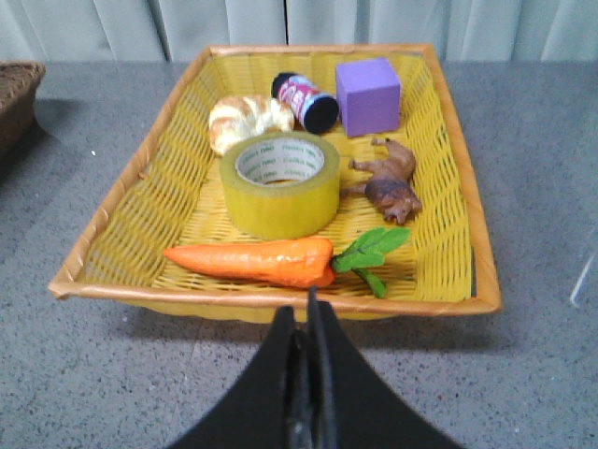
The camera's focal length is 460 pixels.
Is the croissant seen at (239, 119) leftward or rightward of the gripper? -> left
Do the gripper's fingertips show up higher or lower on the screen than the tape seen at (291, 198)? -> Lower.
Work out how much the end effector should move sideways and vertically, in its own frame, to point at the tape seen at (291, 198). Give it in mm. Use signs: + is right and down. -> -8, 51
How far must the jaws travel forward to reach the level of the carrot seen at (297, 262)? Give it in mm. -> 207
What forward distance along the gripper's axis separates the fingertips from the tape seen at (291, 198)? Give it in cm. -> 26.2
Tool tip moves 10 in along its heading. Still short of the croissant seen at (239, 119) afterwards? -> Yes.
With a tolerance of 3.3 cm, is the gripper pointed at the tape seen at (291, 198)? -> No.
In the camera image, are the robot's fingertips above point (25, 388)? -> Yes.
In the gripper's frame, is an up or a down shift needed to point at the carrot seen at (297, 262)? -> down
